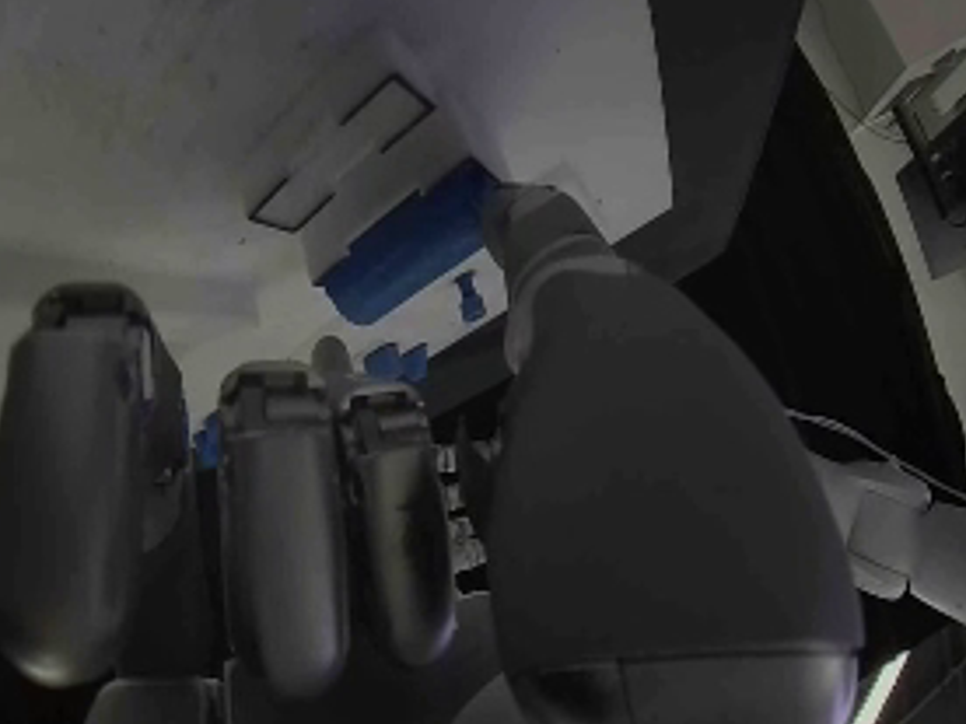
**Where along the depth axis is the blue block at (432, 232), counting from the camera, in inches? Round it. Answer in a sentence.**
From the viewpoint of this photo, the blue block at (432, 232) is 5 in away.

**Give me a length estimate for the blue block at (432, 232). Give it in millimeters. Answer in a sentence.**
The true length of the blue block at (432, 232), not its pixel size, is 62 mm.

